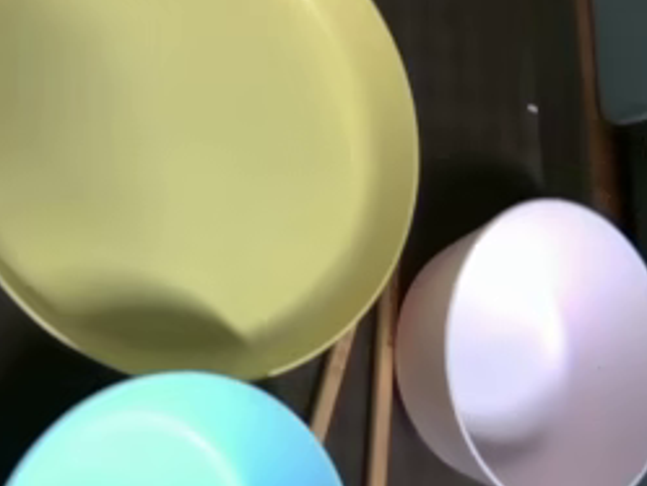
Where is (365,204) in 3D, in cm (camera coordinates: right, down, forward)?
(1.5, -1.5, 34.1)

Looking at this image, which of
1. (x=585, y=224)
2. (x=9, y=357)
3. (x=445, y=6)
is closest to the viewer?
(x=9, y=357)

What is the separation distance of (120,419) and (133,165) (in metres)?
0.090

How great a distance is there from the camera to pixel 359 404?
339mm

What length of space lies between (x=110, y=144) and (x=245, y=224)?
2.34 inches

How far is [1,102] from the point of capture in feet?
0.888

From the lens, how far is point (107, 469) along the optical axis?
0.891 ft

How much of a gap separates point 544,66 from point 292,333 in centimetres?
19.6

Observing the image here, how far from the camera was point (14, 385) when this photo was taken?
0.866 feet

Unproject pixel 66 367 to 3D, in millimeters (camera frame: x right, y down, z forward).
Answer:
(-87, 42, 274)

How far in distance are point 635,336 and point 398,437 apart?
10.8 cm

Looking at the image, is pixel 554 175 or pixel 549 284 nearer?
pixel 549 284

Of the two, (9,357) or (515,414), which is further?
(515,414)

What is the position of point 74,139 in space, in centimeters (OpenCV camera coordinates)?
(-8.7, -3.6, 28.5)

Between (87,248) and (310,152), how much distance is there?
100 millimetres

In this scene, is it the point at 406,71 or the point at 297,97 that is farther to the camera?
the point at 406,71

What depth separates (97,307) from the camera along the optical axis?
0.919 feet

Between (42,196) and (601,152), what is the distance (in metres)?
0.278

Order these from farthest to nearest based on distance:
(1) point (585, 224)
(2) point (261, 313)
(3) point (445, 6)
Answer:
1. (3) point (445, 6)
2. (1) point (585, 224)
3. (2) point (261, 313)

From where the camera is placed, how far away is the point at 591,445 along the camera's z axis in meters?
0.362

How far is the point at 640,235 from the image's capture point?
425 mm

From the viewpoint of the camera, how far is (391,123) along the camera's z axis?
344mm

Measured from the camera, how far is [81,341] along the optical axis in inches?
10.30
